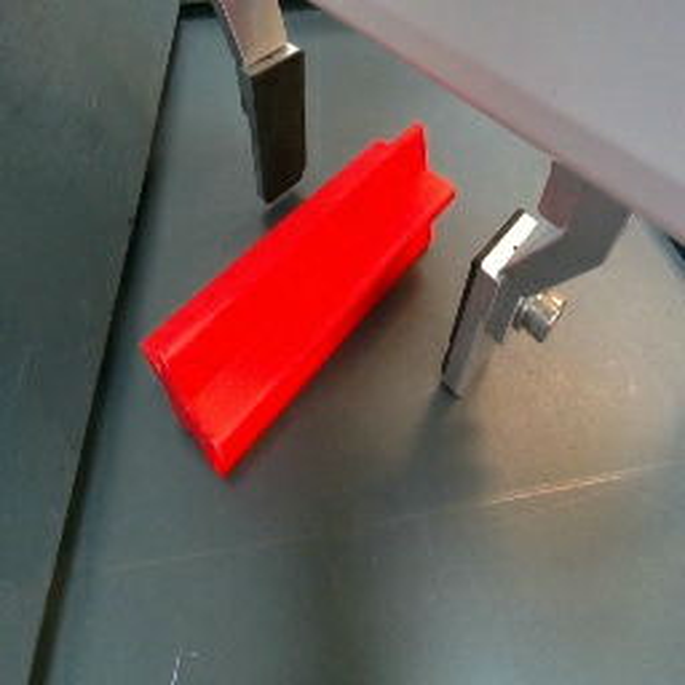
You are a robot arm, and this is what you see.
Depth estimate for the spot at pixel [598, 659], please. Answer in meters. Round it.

0.10 meters

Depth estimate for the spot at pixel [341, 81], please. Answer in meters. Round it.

0.22 meters

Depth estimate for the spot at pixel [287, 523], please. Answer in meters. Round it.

0.11 meters

